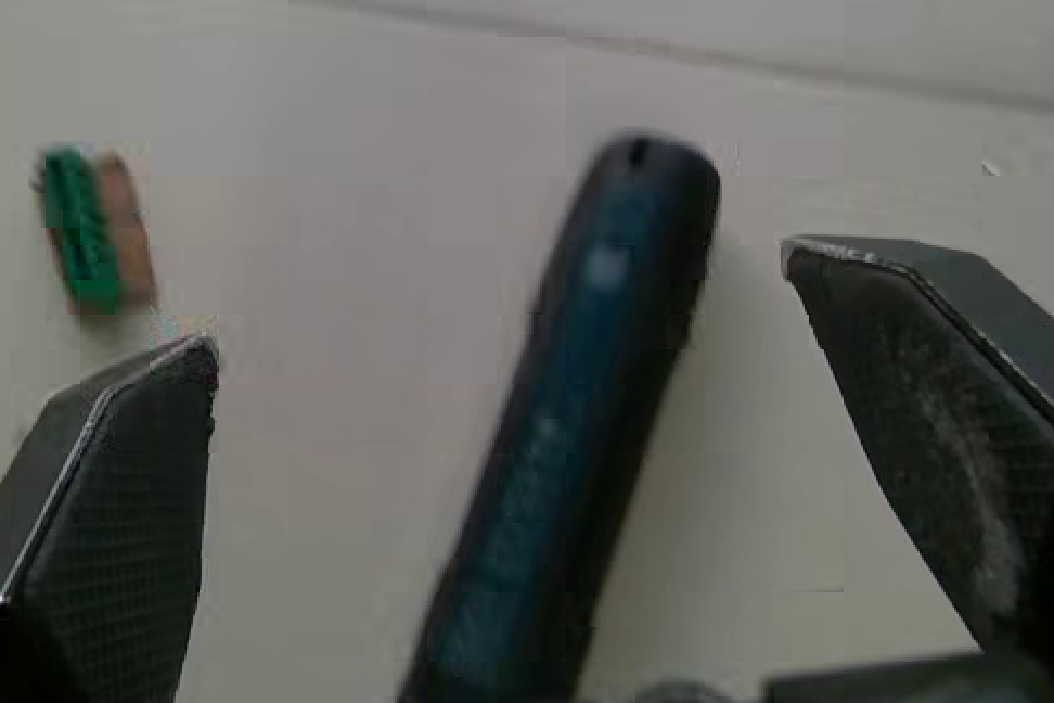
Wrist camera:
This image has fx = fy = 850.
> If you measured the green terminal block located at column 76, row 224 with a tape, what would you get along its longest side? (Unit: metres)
0.042 metres
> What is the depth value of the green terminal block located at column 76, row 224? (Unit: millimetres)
210 millimetres
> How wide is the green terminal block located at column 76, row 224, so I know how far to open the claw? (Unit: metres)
0.014 metres
